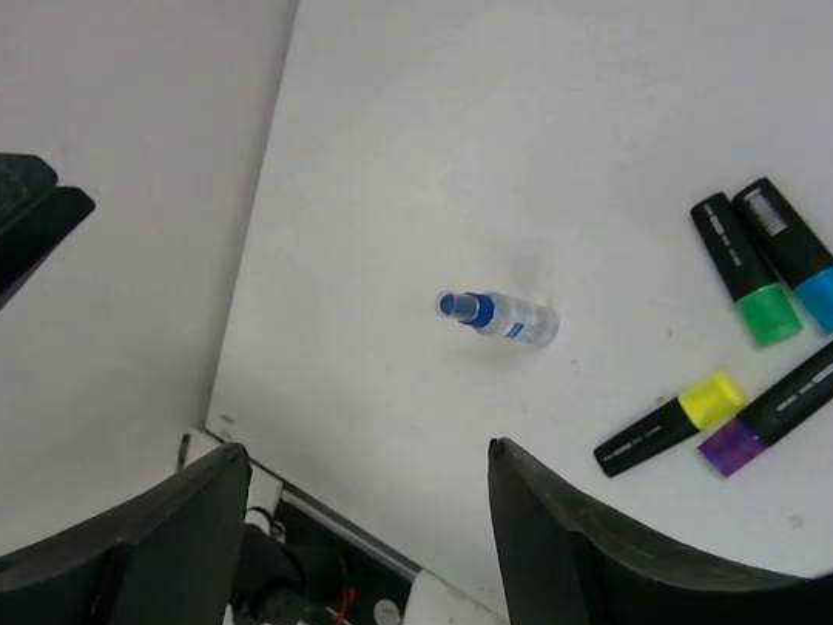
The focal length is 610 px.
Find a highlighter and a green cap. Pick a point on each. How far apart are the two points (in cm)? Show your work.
Highlighter: pixel (710, 402), depth ≈ 38.9 cm
Green cap: pixel (767, 312), depth ≈ 36.9 cm
Gap across the image ≈ 6.1 cm
Depth gap = 38.9 − 36.9 = 2.0 cm
Straight-line distance = √(gap across the image² + depth gap²) = √(6.1² + 2.0²) = 6.4 cm
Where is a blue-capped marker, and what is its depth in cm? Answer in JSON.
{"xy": [795, 250], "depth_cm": 36.1}
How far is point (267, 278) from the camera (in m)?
0.725
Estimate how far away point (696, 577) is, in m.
0.066
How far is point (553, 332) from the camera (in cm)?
47.6
